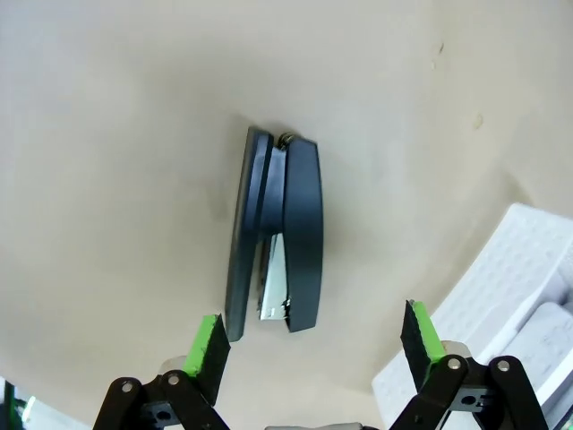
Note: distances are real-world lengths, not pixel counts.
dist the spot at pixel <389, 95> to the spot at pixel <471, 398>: 16.3 centimetres.
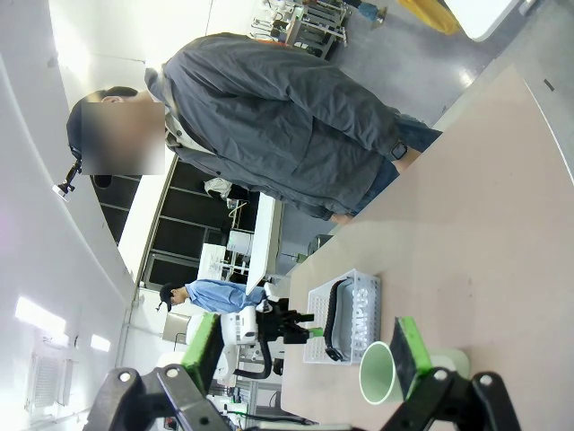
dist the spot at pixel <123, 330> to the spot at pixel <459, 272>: 593.1 centimetres.
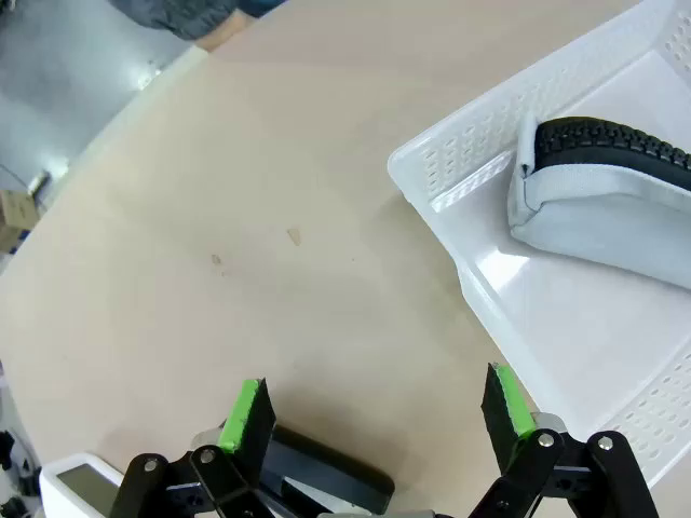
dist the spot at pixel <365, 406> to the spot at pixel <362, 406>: 0.2 centimetres.
